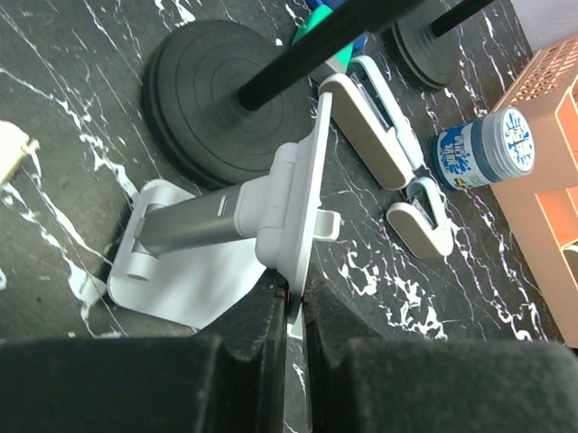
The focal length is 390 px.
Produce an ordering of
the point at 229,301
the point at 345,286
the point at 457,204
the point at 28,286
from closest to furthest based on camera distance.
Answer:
the point at 28,286 < the point at 229,301 < the point at 345,286 < the point at 457,204

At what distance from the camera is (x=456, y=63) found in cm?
40.8

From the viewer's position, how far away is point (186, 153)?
0.216 meters

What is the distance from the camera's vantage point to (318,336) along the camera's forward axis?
0.076 metres

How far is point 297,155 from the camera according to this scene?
12.6 cm

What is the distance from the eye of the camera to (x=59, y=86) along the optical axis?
0.198m

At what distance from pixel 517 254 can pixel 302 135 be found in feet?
1.143

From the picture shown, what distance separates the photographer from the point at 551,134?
14.73 inches

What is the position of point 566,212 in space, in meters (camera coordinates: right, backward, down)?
(0.317, -0.433, -0.005)

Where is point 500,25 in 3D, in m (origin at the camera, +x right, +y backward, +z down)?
(0.299, -0.540, -0.270)

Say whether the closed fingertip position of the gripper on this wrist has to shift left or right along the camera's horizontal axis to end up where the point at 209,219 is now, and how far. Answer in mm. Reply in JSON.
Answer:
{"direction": "left", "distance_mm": 31}

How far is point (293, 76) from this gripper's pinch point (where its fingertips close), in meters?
0.105

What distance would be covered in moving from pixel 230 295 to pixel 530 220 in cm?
38.3

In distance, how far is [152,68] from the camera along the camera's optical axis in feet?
0.711

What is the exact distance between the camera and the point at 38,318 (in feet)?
0.584

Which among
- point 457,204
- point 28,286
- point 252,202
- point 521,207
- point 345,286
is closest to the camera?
point 252,202

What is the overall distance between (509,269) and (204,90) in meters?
0.400

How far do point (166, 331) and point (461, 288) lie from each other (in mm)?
291

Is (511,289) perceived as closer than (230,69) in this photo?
No

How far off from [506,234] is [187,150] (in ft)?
1.303

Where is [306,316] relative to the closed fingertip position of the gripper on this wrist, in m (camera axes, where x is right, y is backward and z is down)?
(0.002, 0.058, 0.004)

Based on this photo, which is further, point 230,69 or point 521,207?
point 521,207

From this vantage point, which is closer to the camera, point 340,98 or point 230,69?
point 230,69

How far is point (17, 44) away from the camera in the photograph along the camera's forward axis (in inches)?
7.51

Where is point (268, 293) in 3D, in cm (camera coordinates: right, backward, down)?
(-0.5, -10.5, 2.1)

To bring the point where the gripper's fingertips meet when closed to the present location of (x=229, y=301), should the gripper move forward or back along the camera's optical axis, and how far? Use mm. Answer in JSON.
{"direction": "forward", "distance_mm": 75}

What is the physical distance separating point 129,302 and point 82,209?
0.052 metres
